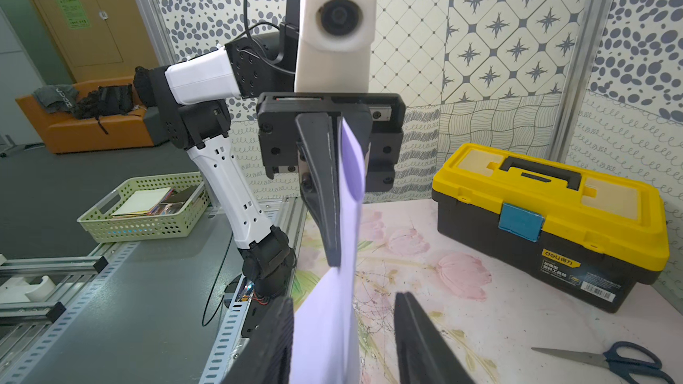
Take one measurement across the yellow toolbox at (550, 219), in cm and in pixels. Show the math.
Physical span ≈ 21.7 cm
Edge pixels: (526, 271), (575, 167)
Span in the image = √((575 − 526)² + (271 − 167)²) = 115 px
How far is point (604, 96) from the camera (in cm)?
61.8
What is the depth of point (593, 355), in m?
0.419
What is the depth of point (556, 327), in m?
0.462
